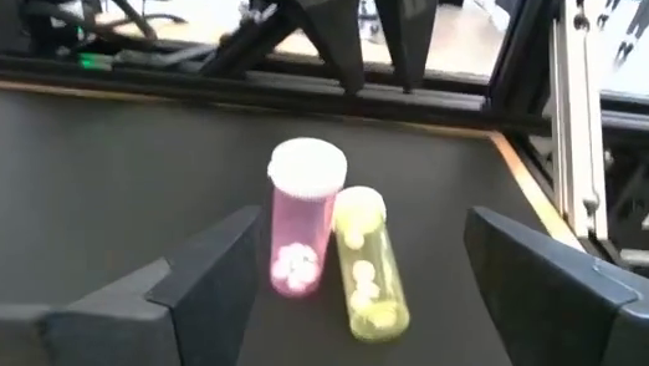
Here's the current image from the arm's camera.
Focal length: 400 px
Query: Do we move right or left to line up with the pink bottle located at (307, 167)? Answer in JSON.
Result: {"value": "left"}
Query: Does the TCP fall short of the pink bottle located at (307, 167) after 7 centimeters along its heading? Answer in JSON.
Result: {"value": false}
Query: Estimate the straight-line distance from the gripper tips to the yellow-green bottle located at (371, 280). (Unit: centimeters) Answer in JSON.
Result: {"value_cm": 6.0}
